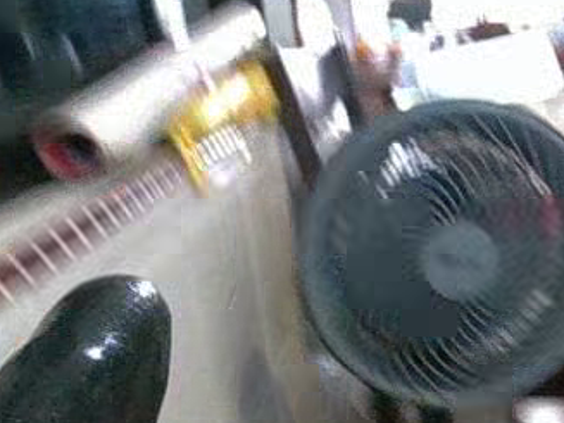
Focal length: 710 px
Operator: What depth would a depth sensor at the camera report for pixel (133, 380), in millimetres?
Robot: 85
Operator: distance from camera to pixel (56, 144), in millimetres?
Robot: 462
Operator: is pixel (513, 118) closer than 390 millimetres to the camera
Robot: No
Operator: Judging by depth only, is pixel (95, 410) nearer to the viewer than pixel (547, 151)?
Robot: Yes
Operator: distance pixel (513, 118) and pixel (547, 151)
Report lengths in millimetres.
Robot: 38
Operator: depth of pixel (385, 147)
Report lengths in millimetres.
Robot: 548
